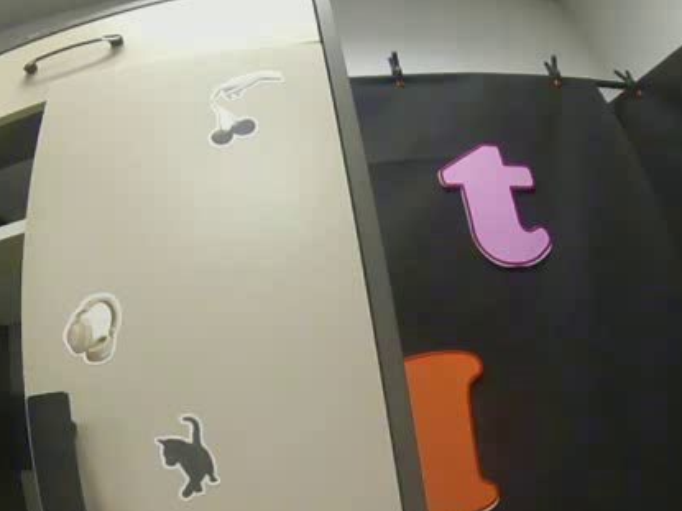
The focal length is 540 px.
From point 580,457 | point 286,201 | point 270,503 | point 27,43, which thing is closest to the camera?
point 270,503

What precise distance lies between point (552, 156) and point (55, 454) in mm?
1036

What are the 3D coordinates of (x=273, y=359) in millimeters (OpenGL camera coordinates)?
(-46, -78, -346)

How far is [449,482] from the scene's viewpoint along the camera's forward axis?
78.7 centimetres

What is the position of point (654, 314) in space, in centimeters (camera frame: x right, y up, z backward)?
(61.0, -9.5, -89.5)

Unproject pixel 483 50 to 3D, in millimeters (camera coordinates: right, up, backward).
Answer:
(495, 884, -1758)

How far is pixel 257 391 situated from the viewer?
0.336 meters

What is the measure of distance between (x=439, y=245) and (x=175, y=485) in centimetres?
71.5

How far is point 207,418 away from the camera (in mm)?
327

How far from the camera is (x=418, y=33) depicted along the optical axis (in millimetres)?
1769

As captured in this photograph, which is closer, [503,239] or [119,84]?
[119,84]

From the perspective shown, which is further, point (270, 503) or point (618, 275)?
point (618, 275)

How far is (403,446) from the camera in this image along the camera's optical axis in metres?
0.327

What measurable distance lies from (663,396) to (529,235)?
1.423ft

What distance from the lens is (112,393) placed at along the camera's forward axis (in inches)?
13.04

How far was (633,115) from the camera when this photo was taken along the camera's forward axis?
3.597 feet

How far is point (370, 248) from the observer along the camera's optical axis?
384 millimetres

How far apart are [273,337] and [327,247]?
0.084 m

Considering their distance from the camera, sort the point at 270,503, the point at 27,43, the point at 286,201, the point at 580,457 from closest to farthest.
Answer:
the point at 270,503 → the point at 286,201 → the point at 27,43 → the point at 580,457

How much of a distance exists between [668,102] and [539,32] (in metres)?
1.093

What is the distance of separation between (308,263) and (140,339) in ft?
0.437

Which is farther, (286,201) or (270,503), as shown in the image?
(286,201)

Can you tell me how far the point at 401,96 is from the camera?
1088 mm
